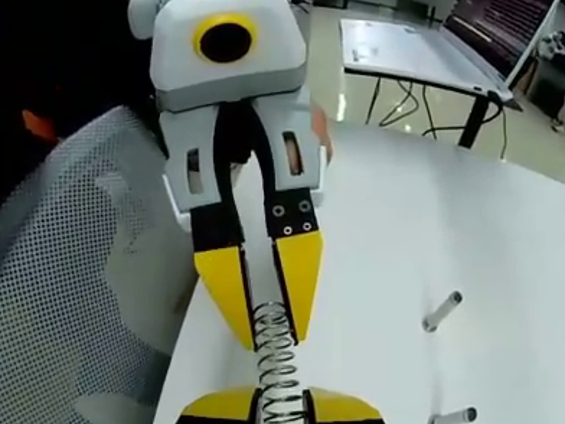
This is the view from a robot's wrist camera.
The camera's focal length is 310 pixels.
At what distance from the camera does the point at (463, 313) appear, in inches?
10.5
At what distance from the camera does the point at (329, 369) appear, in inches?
9.1
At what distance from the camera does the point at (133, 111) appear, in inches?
9.4
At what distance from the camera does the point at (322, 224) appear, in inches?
13.7
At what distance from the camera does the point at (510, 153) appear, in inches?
77.3
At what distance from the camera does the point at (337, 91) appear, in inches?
92.4
